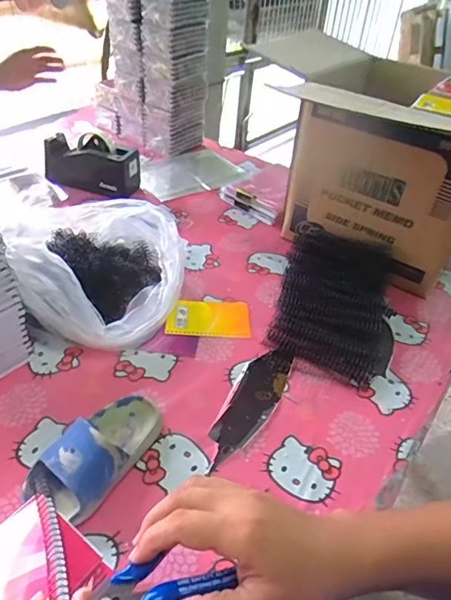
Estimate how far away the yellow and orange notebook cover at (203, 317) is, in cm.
72.5
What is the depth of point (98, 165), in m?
0.961
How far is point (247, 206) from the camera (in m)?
0.970
